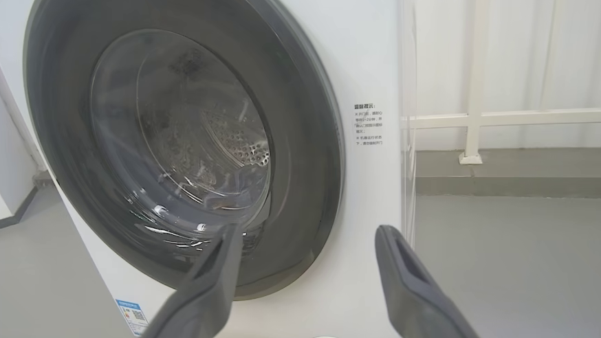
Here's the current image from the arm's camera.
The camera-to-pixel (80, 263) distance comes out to 100.6 cm.
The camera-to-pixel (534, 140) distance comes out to 115.1 cm.
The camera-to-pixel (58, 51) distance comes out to 42.2 cm.
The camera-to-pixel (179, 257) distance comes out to 51.5 cm.
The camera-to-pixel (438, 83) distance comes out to 109.9 cm.
